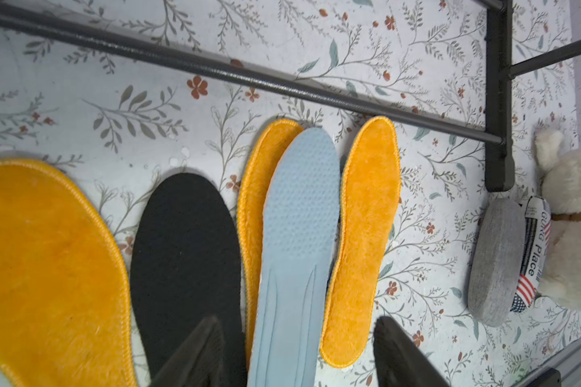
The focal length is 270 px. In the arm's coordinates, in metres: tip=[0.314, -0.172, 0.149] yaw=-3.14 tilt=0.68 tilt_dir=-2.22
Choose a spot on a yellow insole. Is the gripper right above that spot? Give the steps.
Yellow insole: at (370, 192)
Where the gripper would land: (229, 254)
Offset right in the picture: about 0.143 m
Offset up in the picture: about 0.046 m
Picture right, in the arm's axes = (cos(yaw), sin(yaw)) = (cos(-3.14), sin(-3.14)) = (-1.000, -0.002)
Picture up, in the arm's axes = (-sin(yaw), cos(yaw)) = (0.002, -1.000)
Move = offset right * picture right + offset up * picture up = 0.143 * (-1.000, -0.002) + 0.046 * (0.002, -1.000) = (-0.143, -0.046) m
Target = tip + move = (0.314, -0.172) + (-0.143, -0.046) = (0.171, -0.218) m
Length of the move = sqrt((-0.143)^2 + (-0.046)^2) = 0.150 m
Lined up (within 0.02 m)? 0.150 >= 0.02, so no
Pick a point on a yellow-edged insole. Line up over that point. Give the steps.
Yellow-edged insole: at (281, 132)
Where the gripper would land: (229, 254)
Offset right in the picture: about 0.044 m
Offset up in the picture: about 0.097 m
Picture right, in the arm's axes = (cos(yaw), sin(yaw)) = (cos(-3.14), sin(-3.14)) = (-1.000, -0.002)
Picture up, in the arm's axes = (-sin(yaw), cos(yaw)) = (0.002, -1.000)
Move = offset right * picture right + offset up * picture up = 0.044 * (-1.000, -0.002) + 0.097 * (0.002, -1.000) = (-0.044, -0.097) m
Target = tip + move = (0.314, -0.172) + (-0.044, -0.097) = (0.270, -0.269) m
Length of the move = sqrt((-0.044)^2 + (-0.097)^2) = 0.107 m
Lined up to begin with (within 0.02 m)? 0.107 >= 0.02, so no
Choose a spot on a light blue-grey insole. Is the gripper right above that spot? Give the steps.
Light blue-grey insole: at (303, 196)
Where the gripper would land: (229, 254)
Offset right in the picture: about 0.065 m
Offset up in the picture: about 0.043 m
Picture right, in the arm's axes = (cos(yaw), sin(yaw)) = (cos(-3.14), sin(-3.14)) = (-1.000, -0.002)
Picture up, in the arm's axes = (-sin(yaw), cos(yaw)) = (0.002, -1.000)
Move = offset right * picture right + offset up * picture up = 0.065 * (-1.000, -0.002) + 0.043 * (0.002, -1.000) = (-0.065, -0.043) m
Target = tip + move = (0.314, -0.172) + (-0.065, -0.043) = (0.249, -0.215) m
Length of the move = sqrt((-0.065)^2 + (-0.043)^2) = 0.078 m
Lined up (within 0.02 m)? 0.078 >= 0.02, so no
